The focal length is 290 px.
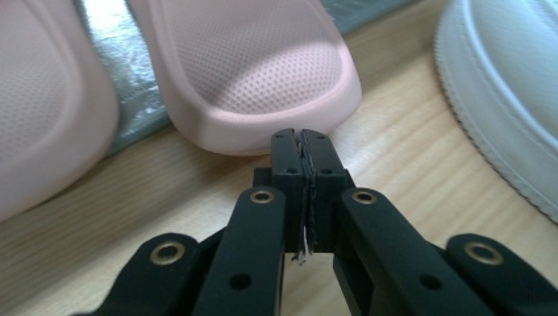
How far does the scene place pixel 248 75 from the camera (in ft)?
0.369

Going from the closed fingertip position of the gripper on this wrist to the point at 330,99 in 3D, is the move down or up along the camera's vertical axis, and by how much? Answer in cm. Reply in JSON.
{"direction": "up", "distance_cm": 1.8}

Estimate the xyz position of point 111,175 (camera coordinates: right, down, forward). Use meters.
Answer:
(-0.079, 0.008, 0.133)

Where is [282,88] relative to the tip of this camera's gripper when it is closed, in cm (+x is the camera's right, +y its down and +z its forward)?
(-0.3, -2.3, 0.6)

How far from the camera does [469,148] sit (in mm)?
153

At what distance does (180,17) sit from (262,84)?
0.193 feet

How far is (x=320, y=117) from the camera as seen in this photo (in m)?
0.107

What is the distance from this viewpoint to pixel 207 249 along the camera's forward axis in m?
0.063

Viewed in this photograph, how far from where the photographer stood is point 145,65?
166mm

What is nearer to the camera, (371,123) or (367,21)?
(371,123)

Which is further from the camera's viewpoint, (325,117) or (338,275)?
(325,117)

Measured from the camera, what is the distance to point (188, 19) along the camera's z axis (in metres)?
0.132

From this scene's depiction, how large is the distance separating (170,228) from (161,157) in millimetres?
36

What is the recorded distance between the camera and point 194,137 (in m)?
0.116

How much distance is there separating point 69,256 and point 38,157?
0.043 m

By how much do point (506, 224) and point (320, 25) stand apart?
0.411 ft

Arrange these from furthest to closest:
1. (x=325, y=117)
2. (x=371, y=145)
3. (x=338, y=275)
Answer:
(x=371, y=145) → (x=325, y=117) → (x=338, y=275)

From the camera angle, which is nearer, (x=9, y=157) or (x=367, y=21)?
(x=9, y=157)

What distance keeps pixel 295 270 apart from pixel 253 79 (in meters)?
0.079

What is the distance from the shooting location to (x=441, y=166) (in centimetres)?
14.6

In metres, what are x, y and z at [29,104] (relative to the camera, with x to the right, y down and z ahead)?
(-0.094, -0.020, 0.107)

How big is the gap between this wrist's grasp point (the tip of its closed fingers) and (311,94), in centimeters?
2.3

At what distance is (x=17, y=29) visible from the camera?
0.128m

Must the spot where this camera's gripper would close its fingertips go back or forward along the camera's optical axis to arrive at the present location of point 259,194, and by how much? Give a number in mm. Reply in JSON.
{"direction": "back", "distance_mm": 32}

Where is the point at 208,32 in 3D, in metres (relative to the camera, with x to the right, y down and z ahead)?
(-0.031, -0.056, 0.127)

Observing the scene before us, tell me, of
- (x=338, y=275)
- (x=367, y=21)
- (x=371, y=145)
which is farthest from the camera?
(x=367, y=21)

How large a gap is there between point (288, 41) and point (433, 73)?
10.8 centimetres
